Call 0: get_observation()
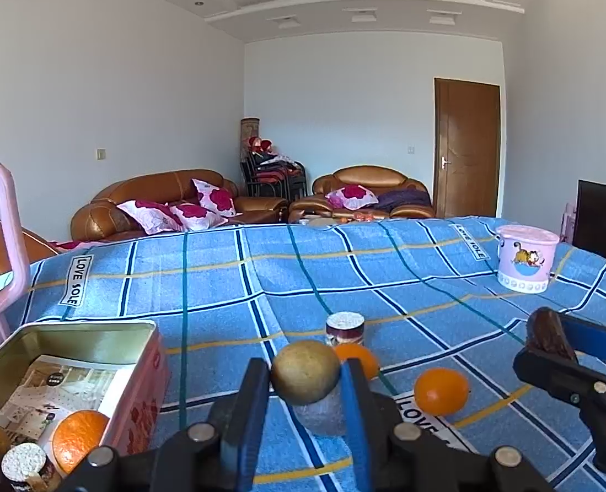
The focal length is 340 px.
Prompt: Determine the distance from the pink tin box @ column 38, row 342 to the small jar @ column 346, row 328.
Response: 29.0 cm

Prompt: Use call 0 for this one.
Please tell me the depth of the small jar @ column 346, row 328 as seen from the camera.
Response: 27.7 cm

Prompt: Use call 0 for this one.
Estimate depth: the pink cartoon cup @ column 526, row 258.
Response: 40.0 cm

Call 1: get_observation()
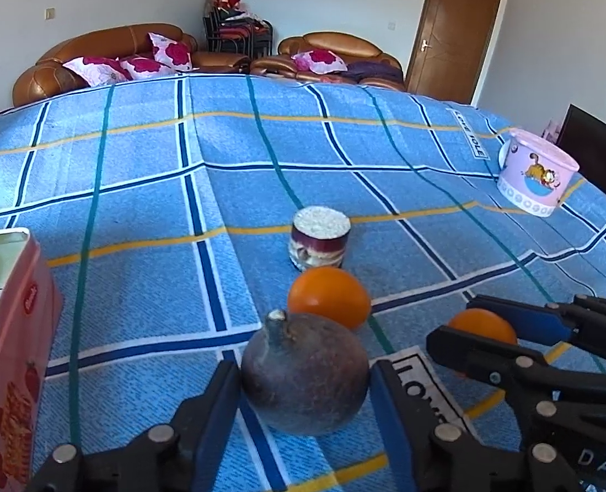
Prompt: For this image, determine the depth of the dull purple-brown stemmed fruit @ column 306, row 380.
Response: 10.1 cm

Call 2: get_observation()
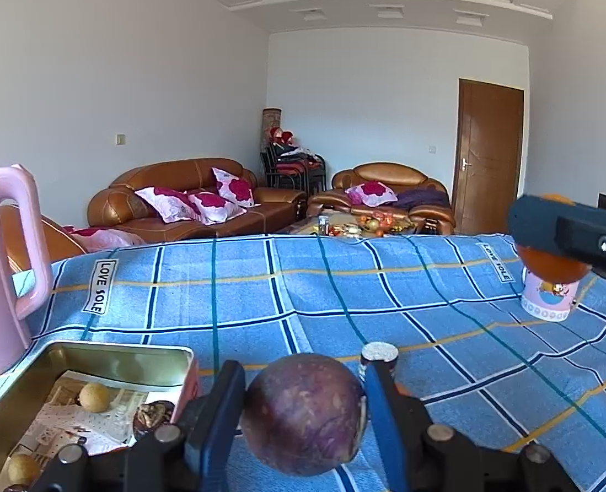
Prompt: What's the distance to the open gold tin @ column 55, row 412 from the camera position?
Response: 20.2 cm

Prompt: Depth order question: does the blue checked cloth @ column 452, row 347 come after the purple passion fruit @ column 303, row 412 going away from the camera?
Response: yes

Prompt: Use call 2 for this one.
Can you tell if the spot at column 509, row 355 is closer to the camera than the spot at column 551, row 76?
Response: yes

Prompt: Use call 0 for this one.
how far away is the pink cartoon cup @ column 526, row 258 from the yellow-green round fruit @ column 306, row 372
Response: 42.7 cm

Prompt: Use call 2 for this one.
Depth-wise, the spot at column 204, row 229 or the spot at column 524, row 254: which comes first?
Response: the spot at column 524, row 254

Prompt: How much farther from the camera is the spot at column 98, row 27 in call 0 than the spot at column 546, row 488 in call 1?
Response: 200.1 cm

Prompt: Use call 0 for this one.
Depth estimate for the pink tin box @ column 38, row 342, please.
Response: 23.7 cm

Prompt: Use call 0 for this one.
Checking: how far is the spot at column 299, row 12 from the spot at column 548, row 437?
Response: 440.0 cm

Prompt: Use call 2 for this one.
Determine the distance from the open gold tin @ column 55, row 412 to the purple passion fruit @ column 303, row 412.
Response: 24.9 cm

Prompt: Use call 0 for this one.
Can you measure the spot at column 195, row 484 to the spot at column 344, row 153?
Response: 446.9 cm

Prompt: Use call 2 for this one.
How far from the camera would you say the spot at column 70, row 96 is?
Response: 186.9 cm

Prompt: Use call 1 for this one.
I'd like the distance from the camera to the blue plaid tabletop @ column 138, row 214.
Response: 22.0 cm

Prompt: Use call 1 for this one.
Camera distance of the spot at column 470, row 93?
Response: 364.2 cm

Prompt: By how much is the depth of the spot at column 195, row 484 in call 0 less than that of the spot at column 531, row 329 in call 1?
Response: 7.9 cm

